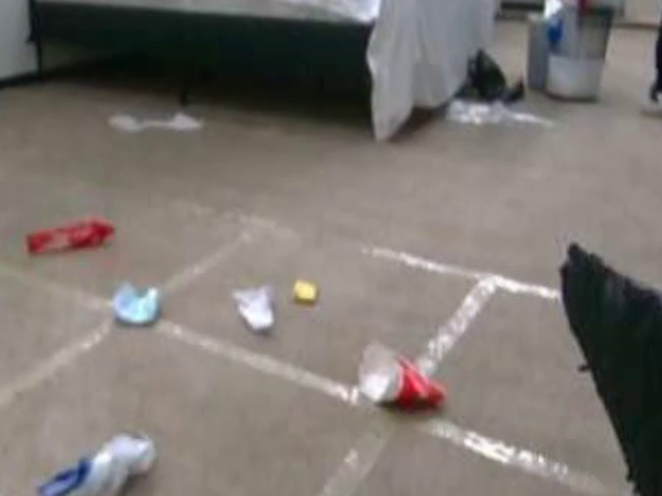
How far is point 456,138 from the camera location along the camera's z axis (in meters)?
2.86

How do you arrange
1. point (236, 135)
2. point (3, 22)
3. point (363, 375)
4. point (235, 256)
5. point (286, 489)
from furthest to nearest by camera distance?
point (3, 22)
point (236, 135)
point (235, 256)
point (363, 375)
point (286, 489)

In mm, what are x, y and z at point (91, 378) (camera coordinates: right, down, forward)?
(-442, 180, 1256)

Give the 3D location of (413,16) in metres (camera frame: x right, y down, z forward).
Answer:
(0.297, -0.655, 2.804)

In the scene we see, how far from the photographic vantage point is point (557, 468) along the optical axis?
1.14m

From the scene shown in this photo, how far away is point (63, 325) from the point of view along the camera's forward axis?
1419mm

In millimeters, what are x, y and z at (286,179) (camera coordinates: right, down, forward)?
(-154, -167, 2341)

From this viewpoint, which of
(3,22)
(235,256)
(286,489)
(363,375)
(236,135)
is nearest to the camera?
(286,489)

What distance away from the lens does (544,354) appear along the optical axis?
56.91 inches

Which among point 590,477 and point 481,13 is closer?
point 590,477

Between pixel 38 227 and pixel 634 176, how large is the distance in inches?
75.20

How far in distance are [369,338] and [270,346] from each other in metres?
0.20

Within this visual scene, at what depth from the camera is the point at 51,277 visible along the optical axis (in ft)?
5.32

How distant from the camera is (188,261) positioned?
68.01 inches

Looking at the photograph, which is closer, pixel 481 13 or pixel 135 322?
pixel 135 322

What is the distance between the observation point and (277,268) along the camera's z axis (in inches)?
67.77

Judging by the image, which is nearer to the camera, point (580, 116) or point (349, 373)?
point (349, 373)

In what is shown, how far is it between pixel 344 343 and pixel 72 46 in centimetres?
263.6

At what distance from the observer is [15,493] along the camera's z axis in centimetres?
98.4

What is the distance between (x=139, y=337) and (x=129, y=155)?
1218mm

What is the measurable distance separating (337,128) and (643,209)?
1.16 m

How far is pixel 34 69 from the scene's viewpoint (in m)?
3.56

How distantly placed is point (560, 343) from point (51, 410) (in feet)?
3.23
